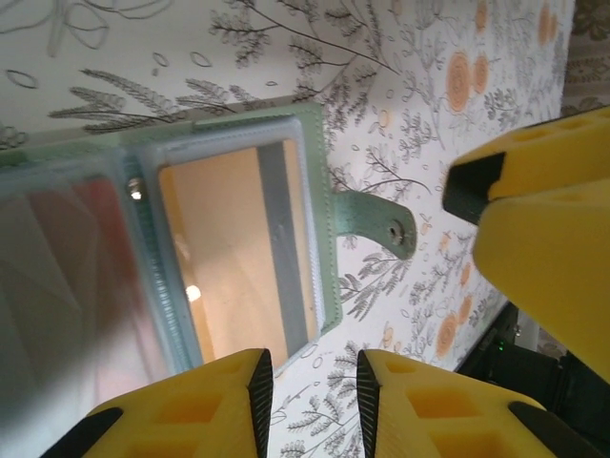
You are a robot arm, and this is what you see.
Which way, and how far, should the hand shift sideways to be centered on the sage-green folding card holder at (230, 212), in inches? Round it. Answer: For the sage-green folding card holder at (230, 212): 1 inch left.
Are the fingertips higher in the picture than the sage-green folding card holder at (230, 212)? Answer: No.
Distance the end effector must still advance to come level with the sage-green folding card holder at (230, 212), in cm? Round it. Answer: I'd say 4 centimeters.
